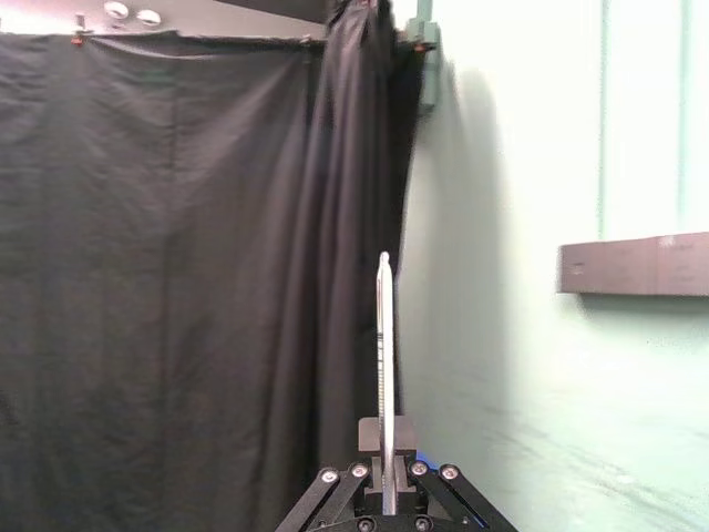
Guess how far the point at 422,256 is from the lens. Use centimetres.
132.9
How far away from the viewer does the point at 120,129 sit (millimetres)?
1228
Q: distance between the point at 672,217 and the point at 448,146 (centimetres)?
68.4
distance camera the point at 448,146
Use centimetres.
121.5
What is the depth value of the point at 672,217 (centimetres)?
62.1
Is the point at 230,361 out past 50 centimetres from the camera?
Yes
